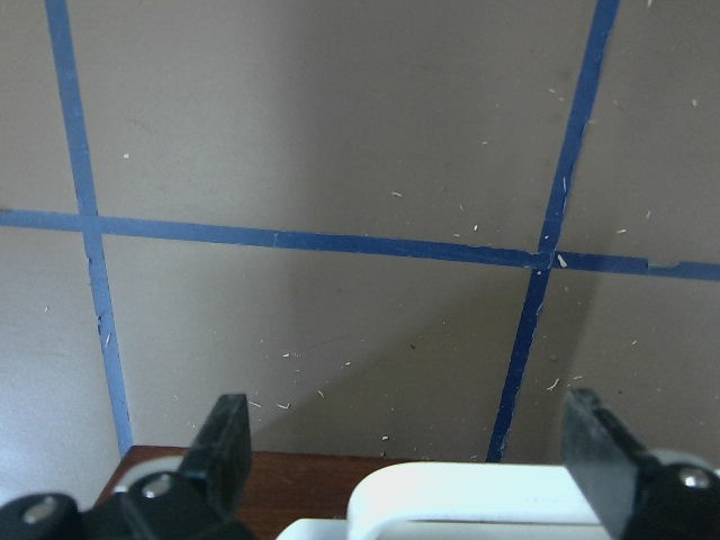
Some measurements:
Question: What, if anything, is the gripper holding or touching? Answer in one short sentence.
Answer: The gripper's fingers are apart, and it isn't clear whether they're touching the white object between them.

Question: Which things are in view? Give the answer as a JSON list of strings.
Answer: ["grey surface", "blue tape lines", "small bits of debris", "reddish-brown surface", "rounded white object", "dark gripper fingers"]

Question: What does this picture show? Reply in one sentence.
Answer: A view from a gripper with two dark fingers over a grey surface marked with crossing lines of blue tape and scattered with small bits of debris, with a rounded white object and a reddish-brown surface at the bottom edge.

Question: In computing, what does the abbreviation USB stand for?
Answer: Universal Serial Bus

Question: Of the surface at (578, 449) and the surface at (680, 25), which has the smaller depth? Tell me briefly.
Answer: The surface at (578, 449) is nearer the lens.

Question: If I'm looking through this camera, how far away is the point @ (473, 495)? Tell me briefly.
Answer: It's about 19.9cm away.

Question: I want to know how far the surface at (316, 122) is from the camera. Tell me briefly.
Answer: 25.0cm.

